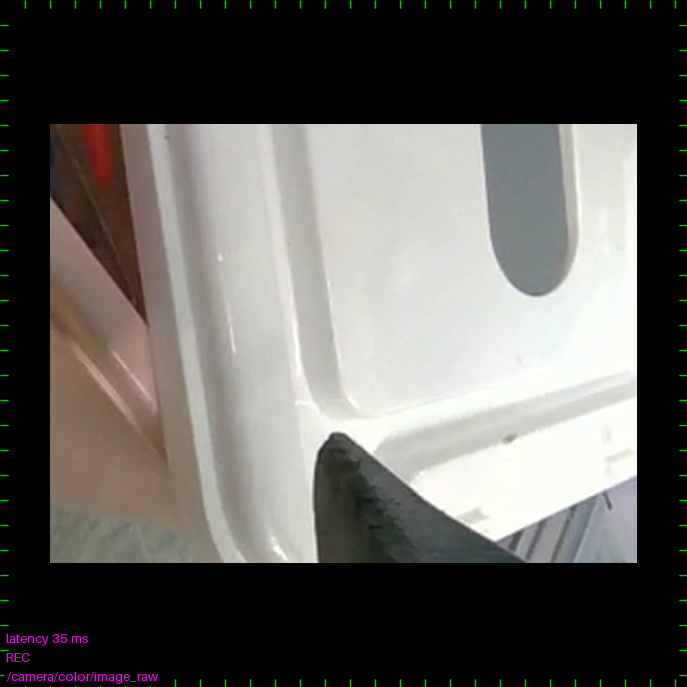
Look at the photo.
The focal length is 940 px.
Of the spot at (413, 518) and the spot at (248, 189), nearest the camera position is the spot at (413, 518).
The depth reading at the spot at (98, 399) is 194 mm.
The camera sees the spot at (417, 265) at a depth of 222 mm.
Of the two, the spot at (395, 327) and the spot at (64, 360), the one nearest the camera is the spot at (64, 360).
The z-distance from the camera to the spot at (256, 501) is 194 mm.
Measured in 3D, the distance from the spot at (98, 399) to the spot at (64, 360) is 11 mm.
